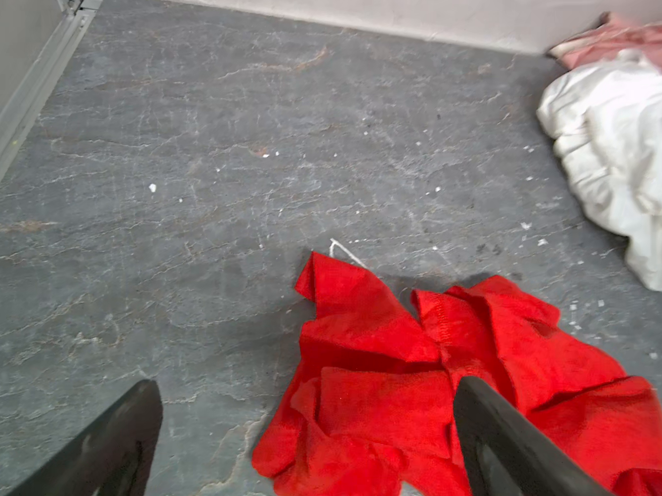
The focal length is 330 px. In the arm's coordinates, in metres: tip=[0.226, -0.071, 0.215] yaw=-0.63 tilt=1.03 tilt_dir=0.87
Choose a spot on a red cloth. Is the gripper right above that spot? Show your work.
Red cloth: pixel (360, 432)
Going straight down, the gripper lands at: (279, 423)
Offset right in the image ≈ 0.049 m
Offset up in the image ≈ -0.006 m
Image right, in the arm's axes = (cos(yaw), sin(yaw)) = (cos(-0.63), sin(-0.63)) = (0.808, -0.589)
Image up, in the arm's axes = (-sin(yaw), cos(yaw)) = (0.589, 0.808)
Move = offset right · image right + offset up · image up = 0.049 · (0.808, -0.589) + (-0.006) · (0.589, 0.808) = (0.036, -0.034) m
Target = tip + move = (0.226, -0.071) + (0.036, -0.034) = (0.262, -0.105) m
Distance to move = √(0.036² + (-0.034)²) = 0.050 m
Lined up (within 0.02 m)? 0.050 ≥ 0.02, so no
